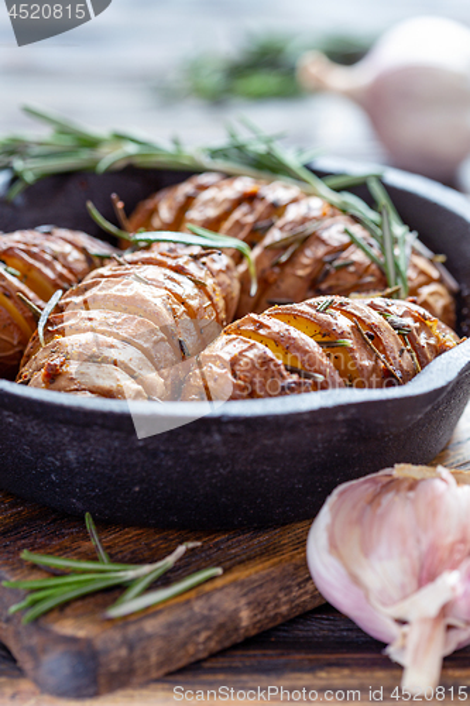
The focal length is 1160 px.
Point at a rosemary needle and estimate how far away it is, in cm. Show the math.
Location: (48, 314)
Endpoints: (41, 345), (58, 290)
Apparent span = √((58 - 41)² + (345 - 290)²) = 58 px
Physical span ≈ 1.8 cm
Distance = focal length × physical span / apparent span = 1160 × 1.8 / 58 = 36.0 cm
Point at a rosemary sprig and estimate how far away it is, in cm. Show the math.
Location: (102, 581)
Endpoints: (6, 586), (220, 572)
Apparent span = √((220 - 6)² + (586 - 572)²) = 214 px
Physical span ≈ 5.8 cm
Distance = focal length × physical span / apparent span = 1160 × 5.8 / 214 = 31.4 cm
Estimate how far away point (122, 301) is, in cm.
34.8
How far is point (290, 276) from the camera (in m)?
0.419
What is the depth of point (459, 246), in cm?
43.6
